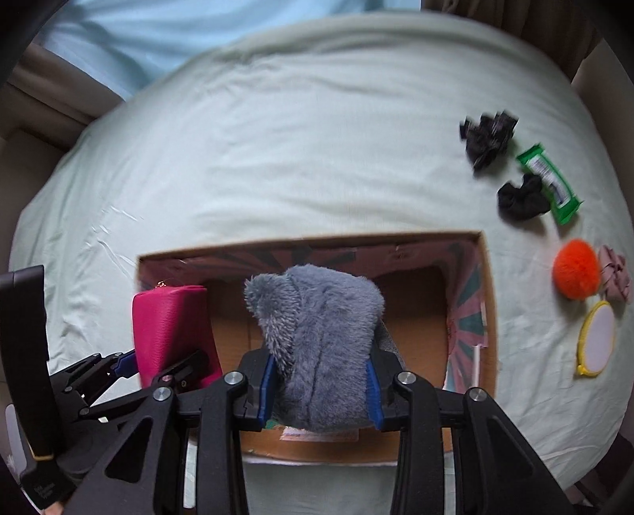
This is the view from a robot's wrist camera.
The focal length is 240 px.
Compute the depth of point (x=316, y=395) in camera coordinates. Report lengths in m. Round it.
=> 0.09 meters.
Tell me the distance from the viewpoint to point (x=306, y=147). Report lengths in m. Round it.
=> 0.29 meters.
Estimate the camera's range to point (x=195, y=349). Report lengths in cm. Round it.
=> 14 centimeters.
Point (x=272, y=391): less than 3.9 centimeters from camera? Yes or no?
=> No.
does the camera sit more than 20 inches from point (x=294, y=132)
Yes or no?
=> No.
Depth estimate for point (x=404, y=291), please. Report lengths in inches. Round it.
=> 9 inches.
